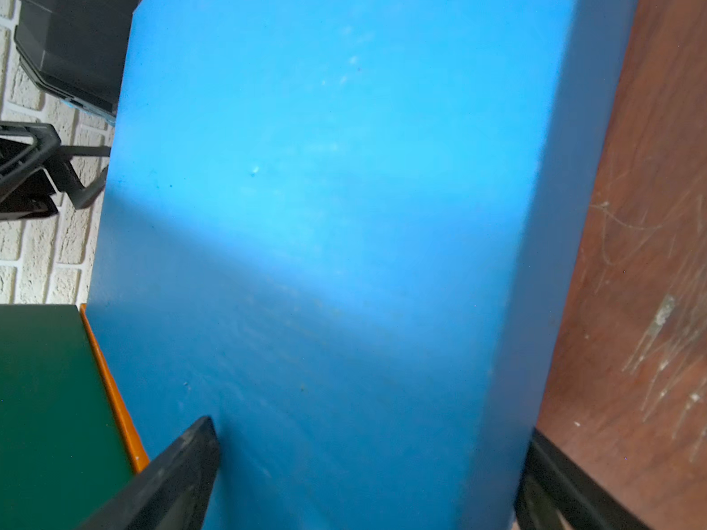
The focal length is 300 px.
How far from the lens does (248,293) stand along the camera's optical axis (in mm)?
93

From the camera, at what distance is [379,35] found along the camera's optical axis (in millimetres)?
67

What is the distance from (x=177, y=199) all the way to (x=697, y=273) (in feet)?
0.694

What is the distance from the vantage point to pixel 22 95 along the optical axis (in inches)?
22.52

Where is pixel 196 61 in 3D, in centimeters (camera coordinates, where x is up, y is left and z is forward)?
(8.7, 7.1, 14.1)

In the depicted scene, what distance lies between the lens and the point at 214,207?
11.3 cm

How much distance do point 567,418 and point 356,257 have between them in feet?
0.423

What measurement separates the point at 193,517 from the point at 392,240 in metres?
0.089

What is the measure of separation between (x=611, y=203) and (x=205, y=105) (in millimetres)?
176

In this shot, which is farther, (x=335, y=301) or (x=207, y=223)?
(x=207, y=223)

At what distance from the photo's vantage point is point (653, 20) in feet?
0.395

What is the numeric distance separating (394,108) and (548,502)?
3.88 inches

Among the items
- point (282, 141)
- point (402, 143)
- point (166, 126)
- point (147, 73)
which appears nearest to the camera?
point (402, 143)

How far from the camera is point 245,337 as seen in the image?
0.094 metres

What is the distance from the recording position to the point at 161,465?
2.95 inches

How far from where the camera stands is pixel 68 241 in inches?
26.06

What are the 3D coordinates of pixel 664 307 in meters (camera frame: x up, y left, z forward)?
(-0.015, -0.121, 0.111)

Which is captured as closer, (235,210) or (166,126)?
(235,210)

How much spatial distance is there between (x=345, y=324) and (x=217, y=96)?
0.338 feet

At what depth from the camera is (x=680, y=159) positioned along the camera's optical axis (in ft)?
0.366

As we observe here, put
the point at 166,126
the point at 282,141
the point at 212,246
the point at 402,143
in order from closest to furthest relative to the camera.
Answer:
1. the point at 402,143
2. the point at 282,141
3. the point at 212,246
4. the point at 166,126

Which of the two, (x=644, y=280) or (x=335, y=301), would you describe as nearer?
(x=335, y=301)

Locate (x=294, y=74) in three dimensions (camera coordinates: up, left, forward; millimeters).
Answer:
(50, 16, 86)
